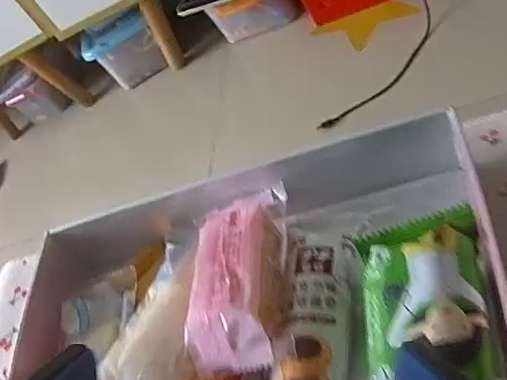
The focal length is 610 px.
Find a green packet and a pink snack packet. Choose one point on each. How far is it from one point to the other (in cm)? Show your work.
Green packet: at (424, 283), depth ≈ 22.9 cm
Pink snack packet: at (234, 315), depth ≈ 25.7 cm
Offset in the image plane ≈ 7.6 cm
Depth offset = 25.7 - 22.9 = 2.8 cm
Straight-line distance = sqrt(offset in the image plane^2 + depth offset^2) = sqrt(7.6^2 + 2.8^2) = 8.1 cm
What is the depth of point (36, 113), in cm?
126.9
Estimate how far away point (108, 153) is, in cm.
109.6
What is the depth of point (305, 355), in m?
0.254
